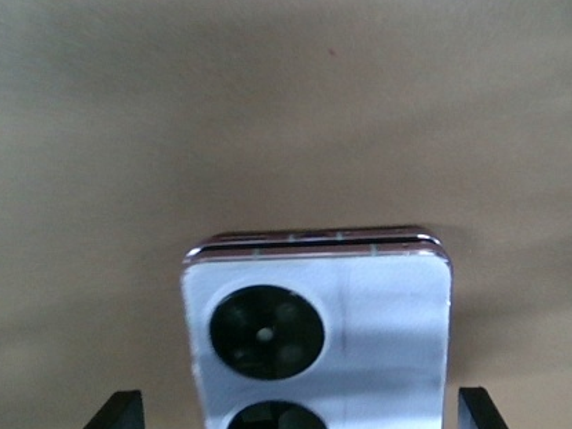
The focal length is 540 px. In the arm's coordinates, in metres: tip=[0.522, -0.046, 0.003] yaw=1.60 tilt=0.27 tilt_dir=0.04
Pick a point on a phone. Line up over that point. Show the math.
Phone: pixel (317, 357)
Where the gripper would land: (301, 397)
Error right in the picture ≈ 0.006 m
Error up in the picture ≈ 0.019 m
Picture right, in the arm's axes = (cos(yaw), sin(yaw)) = (cos(1.60), sin(1.60)) = (-0.029, 1.000)
Picture up, in the arm's axes = (-sin(yaw), cos(yaw)) = (-1.000, -0.029)
Move = error right · picture right + error up · picture up = 0.006 · (-0.029, 1.000) + 0.019 · (-1.000, -0.029) = (-0.019, 0.005) m
Target = tip + move = (0.522, -0.046) + (-0.019, 0.005) = (0.503, -0.041) m
Length of the move = √((-0.019)² + 0.005²) = 0.01965 m
Lined up already (within 0.02 m)? 0.01965 < 0.02, so yes
